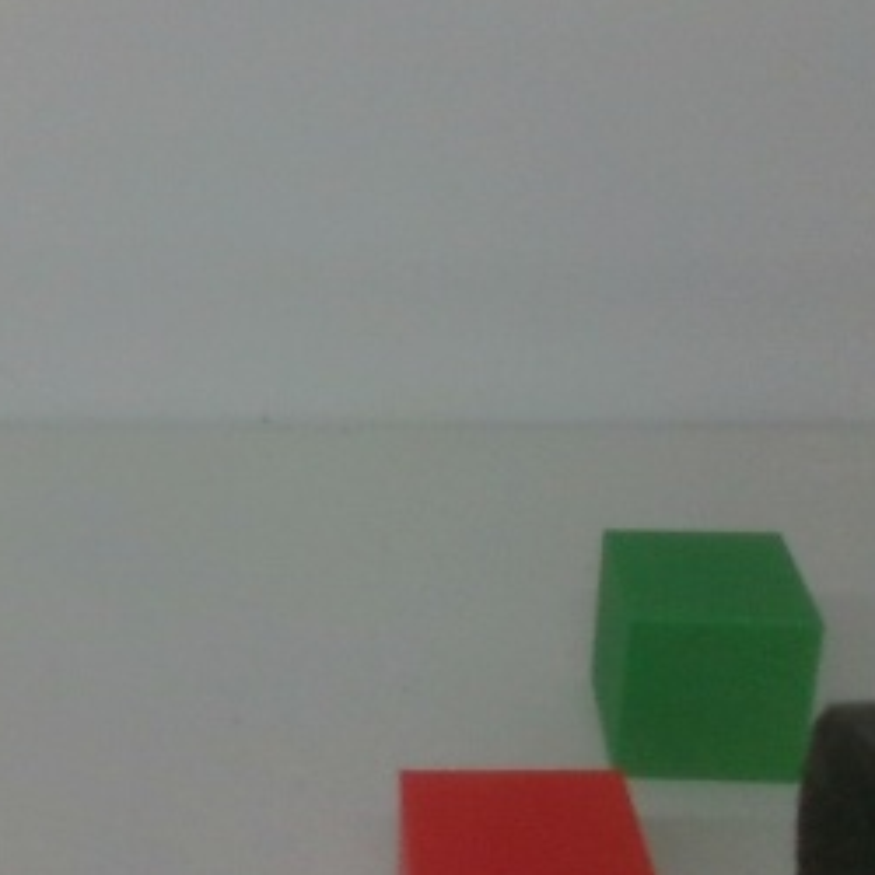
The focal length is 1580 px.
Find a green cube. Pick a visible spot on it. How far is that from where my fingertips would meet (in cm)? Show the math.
Where the fingertips would meet: pixel (329, 819), depth ~ 11.9 cm
Green cube: pixel (708, 621), depth ~ 41.2 cm
Ahead = object depth - fingertip depth = 41.2 - 11.9 = 29.3 cm
Right of the fingertips ~ 10.8 cm
Down from the fingertips ~ 1.9 cm
Straight-line distance = sqrt(ahead**2 + right**2 + down**2) = sqrt(29.3**2 + 10.8**2 + 1.9**2) = 31.3 cm
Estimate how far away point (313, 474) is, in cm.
59.7
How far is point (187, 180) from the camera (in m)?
0.602
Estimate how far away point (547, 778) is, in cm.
34.5
